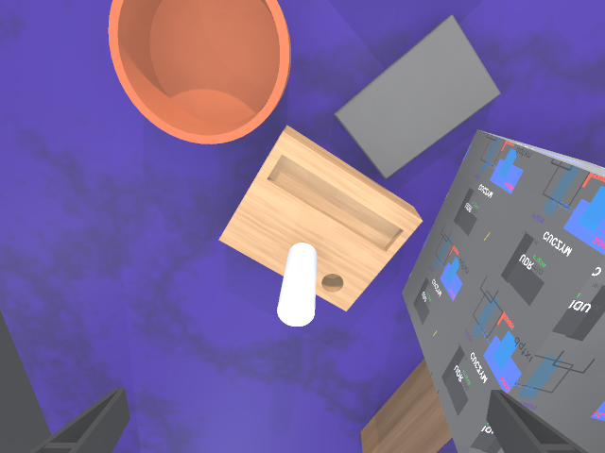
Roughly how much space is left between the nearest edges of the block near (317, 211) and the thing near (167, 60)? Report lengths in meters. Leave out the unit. 0.01
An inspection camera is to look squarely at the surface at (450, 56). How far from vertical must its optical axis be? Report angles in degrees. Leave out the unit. 0
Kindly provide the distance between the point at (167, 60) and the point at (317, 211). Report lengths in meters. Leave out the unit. 0.10
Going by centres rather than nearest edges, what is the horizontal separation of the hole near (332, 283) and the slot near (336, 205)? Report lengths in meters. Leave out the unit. 0.05
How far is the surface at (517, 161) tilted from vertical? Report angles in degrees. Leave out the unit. 0
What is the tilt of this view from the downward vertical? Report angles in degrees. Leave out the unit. 24
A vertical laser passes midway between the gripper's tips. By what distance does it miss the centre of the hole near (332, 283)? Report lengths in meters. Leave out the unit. 0.02
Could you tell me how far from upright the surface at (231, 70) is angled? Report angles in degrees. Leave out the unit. 90
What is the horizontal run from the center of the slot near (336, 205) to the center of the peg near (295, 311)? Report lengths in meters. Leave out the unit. 0.03
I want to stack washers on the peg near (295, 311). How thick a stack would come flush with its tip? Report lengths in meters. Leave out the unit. 0.05
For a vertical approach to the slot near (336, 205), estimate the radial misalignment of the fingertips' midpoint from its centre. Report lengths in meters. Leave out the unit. 0.03
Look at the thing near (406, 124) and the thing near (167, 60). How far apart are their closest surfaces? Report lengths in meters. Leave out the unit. 0.03
